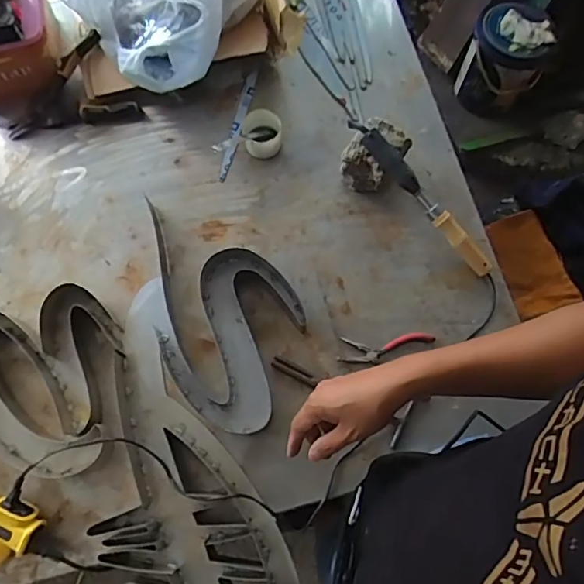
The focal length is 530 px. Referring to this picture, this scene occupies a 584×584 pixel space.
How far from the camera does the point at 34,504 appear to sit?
0.774 m

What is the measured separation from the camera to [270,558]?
0.754 m

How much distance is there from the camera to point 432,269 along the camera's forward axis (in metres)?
0.888

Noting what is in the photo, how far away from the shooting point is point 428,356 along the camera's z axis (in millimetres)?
553

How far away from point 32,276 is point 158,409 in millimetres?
318

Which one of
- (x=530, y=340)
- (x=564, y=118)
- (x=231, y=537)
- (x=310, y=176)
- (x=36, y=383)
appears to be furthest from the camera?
(x=564, y=118)

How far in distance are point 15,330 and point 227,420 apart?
35.6 cm

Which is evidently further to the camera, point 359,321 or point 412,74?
point 412,74

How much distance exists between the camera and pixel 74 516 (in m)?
0.776

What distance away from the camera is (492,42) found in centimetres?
156.4

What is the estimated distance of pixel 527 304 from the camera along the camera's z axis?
3.410 feet

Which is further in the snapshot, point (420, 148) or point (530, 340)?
point (420, 148)

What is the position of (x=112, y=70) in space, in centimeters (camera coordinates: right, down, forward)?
(-31.2, -38.5, 93.7)

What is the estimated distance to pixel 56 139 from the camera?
38.38 inches

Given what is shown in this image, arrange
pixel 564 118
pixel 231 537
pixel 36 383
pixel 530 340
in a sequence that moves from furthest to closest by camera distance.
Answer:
pixel 564 118, pixel 36 383, pixel 231 537, pixel 530 340

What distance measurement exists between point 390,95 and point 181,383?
660 mm

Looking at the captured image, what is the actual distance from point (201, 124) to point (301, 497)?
681 mm

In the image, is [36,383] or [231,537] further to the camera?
[36,383]

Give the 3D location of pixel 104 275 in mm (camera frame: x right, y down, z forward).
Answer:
(-311, -27, 887)

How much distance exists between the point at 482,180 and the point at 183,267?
3.940ft

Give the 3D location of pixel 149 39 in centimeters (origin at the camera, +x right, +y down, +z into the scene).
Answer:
(-22.8, -40.3, 85.9)

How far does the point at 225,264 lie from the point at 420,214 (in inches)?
13.80

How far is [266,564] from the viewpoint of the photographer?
0.743m
